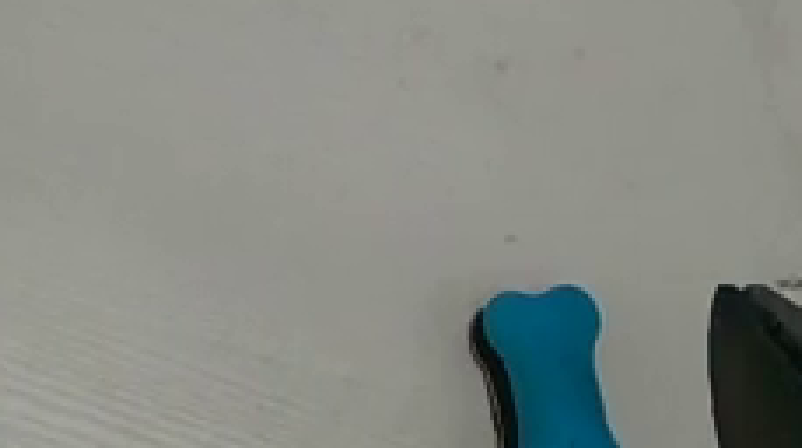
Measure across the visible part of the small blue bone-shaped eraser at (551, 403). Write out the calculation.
Physical span ~ 3.4 cm
Edges: (495, 414), (601, 395)
Span in pixels = sqrt((601 - 495)**2 + (414 - 395)**2) = 108 px
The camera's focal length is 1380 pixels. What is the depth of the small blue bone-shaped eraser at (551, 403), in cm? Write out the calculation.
Distance = focal length * physical span / span in pixels = 1380 * 3.4 / 108 = 43.4 cm
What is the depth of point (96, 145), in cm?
44.5
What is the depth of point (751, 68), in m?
0.503
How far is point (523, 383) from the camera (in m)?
0.425
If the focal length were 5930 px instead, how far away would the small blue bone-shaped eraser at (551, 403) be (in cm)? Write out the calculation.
Distance = focal length * physical span / span in pixels = 5930 * 3.4 / 108 = 186.7 cm
